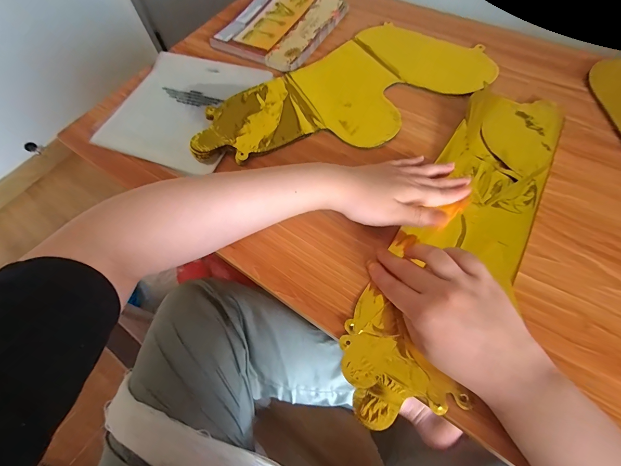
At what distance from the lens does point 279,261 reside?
33.0 cm

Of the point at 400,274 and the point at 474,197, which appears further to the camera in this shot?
the point at 474,197

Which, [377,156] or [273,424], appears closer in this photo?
[377,156]

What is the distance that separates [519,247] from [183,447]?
0.472m

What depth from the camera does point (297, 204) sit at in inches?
12.02

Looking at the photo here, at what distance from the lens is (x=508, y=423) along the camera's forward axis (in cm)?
22.3

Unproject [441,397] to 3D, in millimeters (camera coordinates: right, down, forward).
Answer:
(113, 142, 261)

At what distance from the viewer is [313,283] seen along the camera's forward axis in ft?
1.053

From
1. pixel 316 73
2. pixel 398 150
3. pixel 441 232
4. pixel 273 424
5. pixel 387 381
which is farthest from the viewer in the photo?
pixel 273 424

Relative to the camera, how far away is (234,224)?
12.02 inches

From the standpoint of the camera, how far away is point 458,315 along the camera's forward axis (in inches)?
9.29

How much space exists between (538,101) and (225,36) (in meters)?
0.483

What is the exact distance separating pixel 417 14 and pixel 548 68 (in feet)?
0.749

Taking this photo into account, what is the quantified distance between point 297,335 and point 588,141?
0.465 m

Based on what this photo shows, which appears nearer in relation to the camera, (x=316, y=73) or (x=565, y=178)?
(x=565, y=178)

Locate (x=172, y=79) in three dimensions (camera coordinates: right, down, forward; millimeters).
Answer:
(-216, -241, 473)

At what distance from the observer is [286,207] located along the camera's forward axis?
12.04 inches

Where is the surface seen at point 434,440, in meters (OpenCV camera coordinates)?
(0.188, 0.316, 0.458)

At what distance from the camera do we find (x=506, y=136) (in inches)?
14.90

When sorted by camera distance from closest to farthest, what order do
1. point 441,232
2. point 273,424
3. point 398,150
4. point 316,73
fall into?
point 441,232 < point 398,150 < point 316,73 < point 273,424

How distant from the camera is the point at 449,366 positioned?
23.2 cm

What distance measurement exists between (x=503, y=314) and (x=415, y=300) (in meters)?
0.067

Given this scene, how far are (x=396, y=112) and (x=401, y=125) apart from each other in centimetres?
2.5
